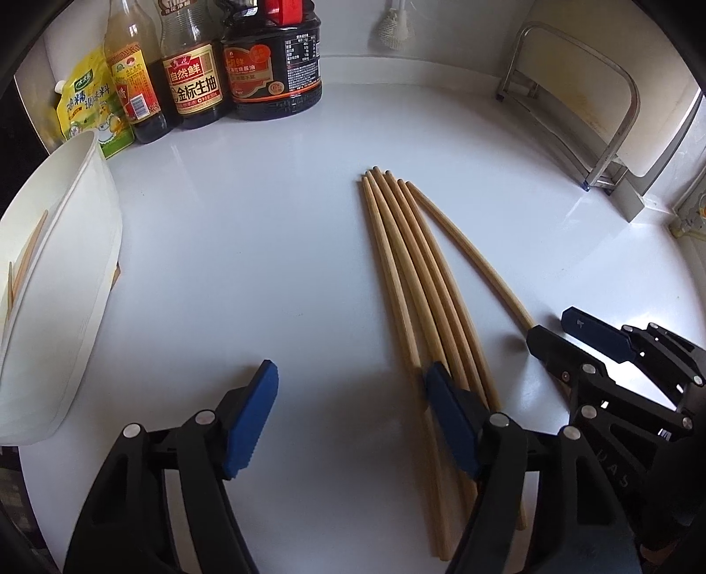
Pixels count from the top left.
Point (427, 247) or point (176, 404): which one is nearer the camera?
Answer: Of the two, point (427, 247) and point (176, 404), the one nearest the camera is point (176, 404).
Camera distance of point (417, 165)? Round it.
Answer: Point (417, 165) has a depth from the camera of 0.20 m.
Which one is farther, camera-wise: point (264, 443) or point (231, 245)?
Answer: From the camera's viewpoint, the farther of point (264, 443) and point (231, 245) is point (231, 245).
So how far away from us is point (429, 122) in this picture? Round it.
Answer: Point (429, 122) has a depth from the camera of 0.23 m.
Camera distance of point (504, 365)? Round it.
Answer: Looking through the camera, point (504, 365) is about 0.13 m away.
How far do you reckon point (429, 122) is from point (417, 165)? Round it.
Answer: Point (417, 165) lies at a distance from point (429, 122) of about 0.09 m.
